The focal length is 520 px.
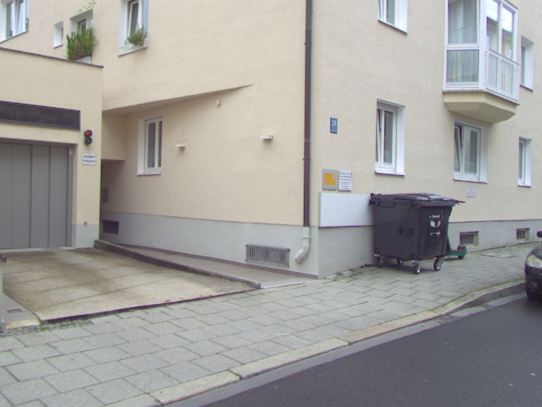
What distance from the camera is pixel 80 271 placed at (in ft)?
25.7

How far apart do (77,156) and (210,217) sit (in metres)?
3.15

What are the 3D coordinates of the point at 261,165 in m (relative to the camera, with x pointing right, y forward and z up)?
(-0.20, 9.57, 0.66)

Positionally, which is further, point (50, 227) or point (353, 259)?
point (50, 227)

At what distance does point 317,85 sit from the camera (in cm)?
883

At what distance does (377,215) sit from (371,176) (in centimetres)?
70

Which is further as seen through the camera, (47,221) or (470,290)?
(47,221)

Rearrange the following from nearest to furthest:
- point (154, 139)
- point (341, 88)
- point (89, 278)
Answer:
point (89, 278) → point (341, 88) → point (154, 139)

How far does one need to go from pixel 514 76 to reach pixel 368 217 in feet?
20.4

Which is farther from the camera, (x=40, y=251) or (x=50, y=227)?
(x=50, y=227)

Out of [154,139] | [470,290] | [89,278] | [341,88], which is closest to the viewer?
[89,278]

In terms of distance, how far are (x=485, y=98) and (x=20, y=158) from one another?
33.2 feet

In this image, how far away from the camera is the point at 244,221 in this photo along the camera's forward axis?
9.84 m

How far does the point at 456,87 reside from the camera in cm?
1245

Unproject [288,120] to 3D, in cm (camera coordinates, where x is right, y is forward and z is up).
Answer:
(28, 920, 140)

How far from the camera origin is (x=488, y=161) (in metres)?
14.1

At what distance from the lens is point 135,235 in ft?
41.8

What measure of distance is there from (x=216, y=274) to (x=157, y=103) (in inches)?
207

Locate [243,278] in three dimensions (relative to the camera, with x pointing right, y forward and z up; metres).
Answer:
(-0.43, 7.85, -1.09)

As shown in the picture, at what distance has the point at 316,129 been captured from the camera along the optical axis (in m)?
8.87

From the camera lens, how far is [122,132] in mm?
13063

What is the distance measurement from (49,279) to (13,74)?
15.6ft

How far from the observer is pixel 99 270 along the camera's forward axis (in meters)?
7.96
